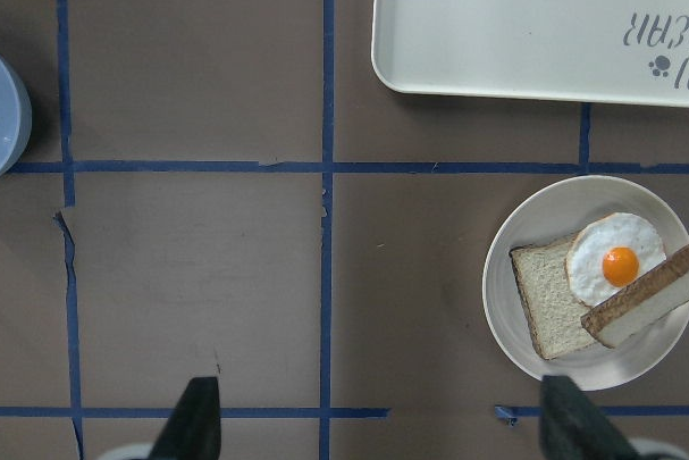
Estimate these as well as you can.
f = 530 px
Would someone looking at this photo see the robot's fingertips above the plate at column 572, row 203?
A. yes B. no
B.
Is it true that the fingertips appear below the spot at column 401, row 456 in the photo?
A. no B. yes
A.
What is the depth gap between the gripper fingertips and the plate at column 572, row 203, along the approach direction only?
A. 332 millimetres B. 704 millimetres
A.
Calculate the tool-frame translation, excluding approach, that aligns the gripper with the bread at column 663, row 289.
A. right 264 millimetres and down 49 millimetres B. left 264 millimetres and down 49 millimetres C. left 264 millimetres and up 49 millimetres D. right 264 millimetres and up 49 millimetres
A.
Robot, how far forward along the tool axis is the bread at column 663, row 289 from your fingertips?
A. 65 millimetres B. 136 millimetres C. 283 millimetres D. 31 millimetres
C.
